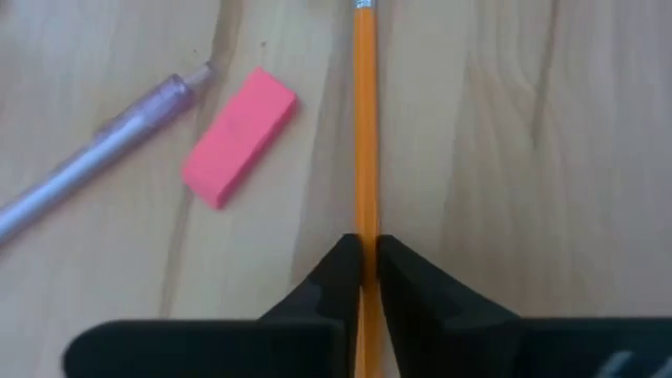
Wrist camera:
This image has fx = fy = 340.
How far into the scene is the yellow pencil at [364, 126], counting from the camera?

10.9 cm.

Which one is more in the foreground, the point at [436, 274] or the pink eraser at [238, 138]?

The point at [436, 274].

How far off is the purple pen at [96, 158] from whoever took this picture?

12.5 cm.

please estimate depth for the point at [414, 356]

7.1 cm.

